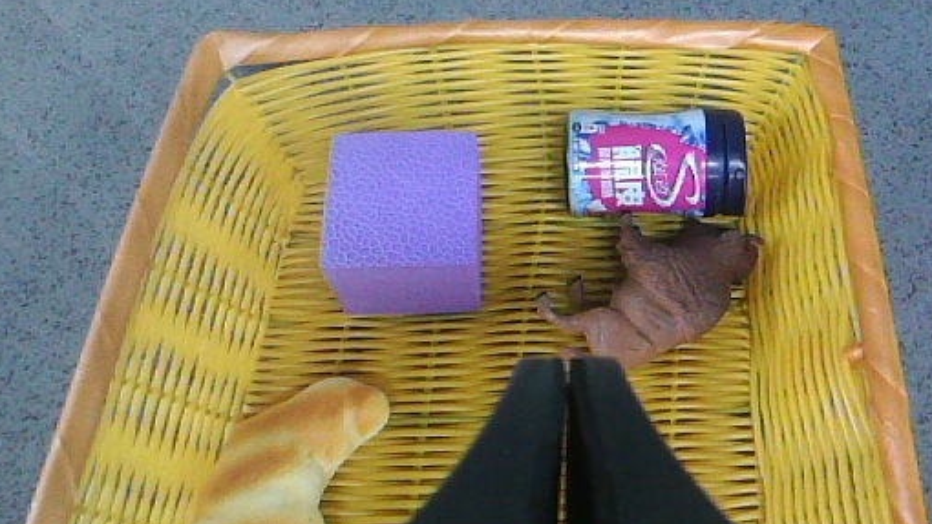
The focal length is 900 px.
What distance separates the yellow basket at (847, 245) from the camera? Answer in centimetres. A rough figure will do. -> 35 centimetres
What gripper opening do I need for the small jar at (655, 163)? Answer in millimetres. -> 43 millimetres
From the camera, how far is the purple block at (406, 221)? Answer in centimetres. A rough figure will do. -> 36 centimetres
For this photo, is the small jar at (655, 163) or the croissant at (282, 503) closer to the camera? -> the croissant
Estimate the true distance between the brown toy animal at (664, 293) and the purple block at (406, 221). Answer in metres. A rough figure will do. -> 0.11 metres
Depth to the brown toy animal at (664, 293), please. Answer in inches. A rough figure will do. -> 15 inches
